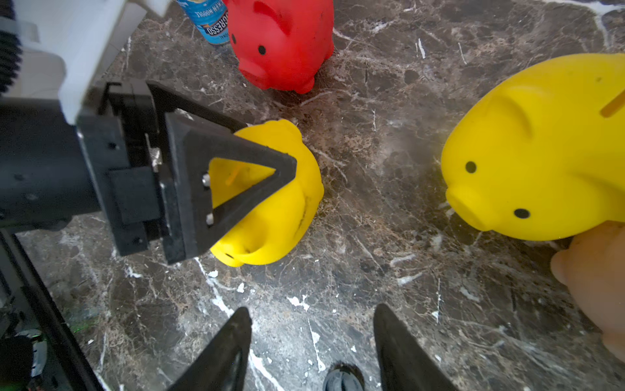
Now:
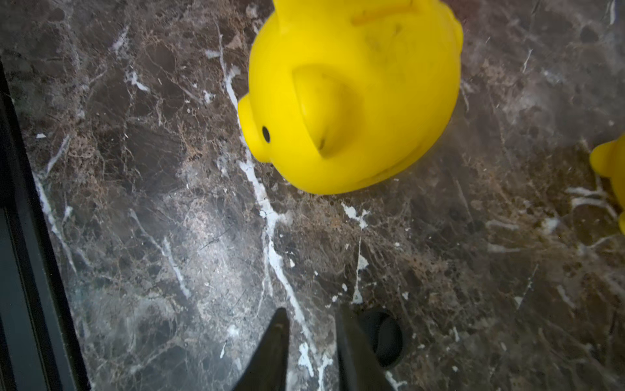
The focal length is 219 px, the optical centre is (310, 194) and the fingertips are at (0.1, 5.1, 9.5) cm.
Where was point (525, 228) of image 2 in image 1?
[420, 253]
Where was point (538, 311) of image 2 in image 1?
[453, 317]
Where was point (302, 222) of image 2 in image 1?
[266, 325]
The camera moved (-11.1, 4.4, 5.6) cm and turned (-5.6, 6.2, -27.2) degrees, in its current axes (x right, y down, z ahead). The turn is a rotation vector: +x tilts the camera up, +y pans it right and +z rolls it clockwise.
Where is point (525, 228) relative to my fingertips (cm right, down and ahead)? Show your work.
Same point in image 1: (420, 253)
Lens distortion: small
Corrected for the turn = (420, 253) rotated by (5.6, -6.2, 27.2) degrees = (359, 265)
Parallax in x = 359 - 525 = -166 px
Pixels from centre = 359 - 310 = 49 px
Depth = (focal length × move right - pixels from centre × move ahead) / parallax = (219 × (-11.1) - 49 × 5.6) / (-166) = (-2430.9 - 274.4) / (-166) = -2705.3 / (-166) = 16.3 cm
Right of the camera = (x - centre x) × depth / focal length = (525 - 310) × 16.3 / 219 = 16.0 cm
Down from the camera = (y - centre y) × depth / focal length = (228 - 194) × 16.3 / 219 = 2.5 cm
Offset = (right, down, depth) - fingertips = (16.0, 2.5, 16.3) - (0.1, 5.1, 9.5) = (15.9, -2.6, 6.8) cm
Is that point where the fingertips would close? no
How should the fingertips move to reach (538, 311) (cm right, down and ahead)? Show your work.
Same point in image 1: (453, 317)
Lens distortion: small
Corrected for the turn = (453, 317) rotated by (5.6, -6.2, 27.2) degrees = (357, 327)
Parallax in x = 357 - 538 = -181 px
Pixels from centre = 357 - 310 = 47 px
Depth = (focal length × move right - pixels from centre × move ahead) / parallax = (219 × (-11.1) - 47 × 5.6) / (-181) = (-2430.9 - 263.2) / (-181) = -2694.1 / (-181) = 14.9 cm
Right of the camera ≈ 15.5 cm
Down from the camera ≈ 7.5 cm
Offset = (right, down, depth) - fingertips = (15.5, 7.5, 14.9) - (0.1, 5.1, 9.5) = (15.4, 2.4, 5.4) cm
Is that point where the fingertips would close? no
